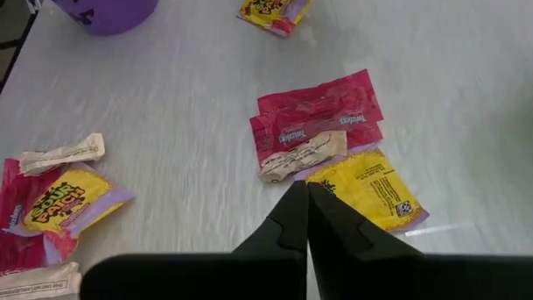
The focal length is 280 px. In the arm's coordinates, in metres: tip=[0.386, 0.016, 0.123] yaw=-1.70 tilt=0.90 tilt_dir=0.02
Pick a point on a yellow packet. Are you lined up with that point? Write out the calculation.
Yellow packet: at (372, 188)
Where the gripper would land if lowered vertically: (323, 248)
Offset right in the picture ≈ 0.042 m
Offset up in the picture ≈ 0.043 m
Picture right, in the arm's axes = (cos(yaw), sin(yaw)) = (cos(-1.70), sin(-1.70)) = (-0.129, -0.992)
Picture up, in the arm's axes = (-sin(yaw), cos(yaw)) = (0.992, -0.129)
Move = offset right · picture right + offset up · picture up = 0.042 · (-0.129, -0.992) + 0.043 · (0.992, -0.129) = (0.037, -0.047) m
Goal = tip + move = (0.386, 0.016) + (0.037, -0.047) = (0.423, -0.031) m
Length of the move = √(0.037² + (-0.047)²) = 0.060 m
Lined up (within 0.02 m)? 0.060 ≥ 0.02, so no
